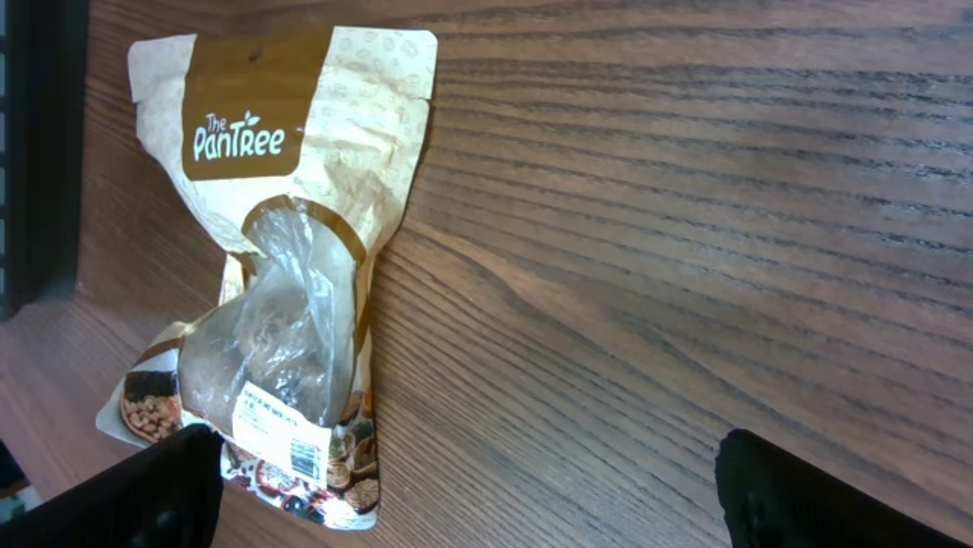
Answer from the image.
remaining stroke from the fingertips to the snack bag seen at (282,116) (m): 0.126
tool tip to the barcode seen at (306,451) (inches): 5.8
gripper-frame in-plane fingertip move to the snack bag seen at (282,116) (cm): 7.9 to the left / 4.7 up
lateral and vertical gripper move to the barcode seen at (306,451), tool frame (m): 0.077 to the left / 0.088 down
